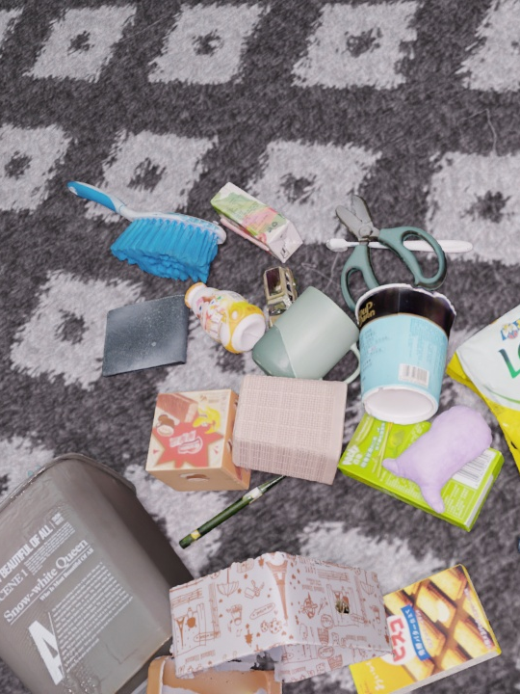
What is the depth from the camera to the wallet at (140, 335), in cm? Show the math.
Edge pixels: (104, 335), (188, 335)
Actual size parallel to the image plane ≈ 10.6 cm
Size in the image = 188 - 104 = 84 px
Focal length ≈ 880 px
Depth = focal length × actual size / size in the image = 880 × 10.6 / 84 = 111.0 cm
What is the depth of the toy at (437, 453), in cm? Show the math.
Edge pixels: (478, 412), (416, 484)
Actual size parallel to the image plane ≈ 9.5 cm
Size in the image = √((478 - 416)² + (484 - 412)²) = 95 px
Depth = focal length × actual size / size in the image = 880 × 9.5 / 95 = 88.0 cm
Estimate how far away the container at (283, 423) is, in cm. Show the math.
Edge pixels: (234, 422), (342, 434)
Actual size parallel to the image plane ≈ 11.6 cm
Size in the image = √((342 - 234)² + (434 - 422)²) = 109 px
Depth = focal length × actual size / size in the image = 880 × 11.6 / 109 = 93.7 cm
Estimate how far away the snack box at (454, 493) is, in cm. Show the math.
Edge pixels: (354, 431), (488, 493)
Actual size parallel to the image plane ≈ 15.5 cm
Size in the image = √((488 - 354)² + (493 - 431)²) = 148 px
Depth = focal length × actual size / size in the image = 880 × 15.5 / 148 = 92.2 cm
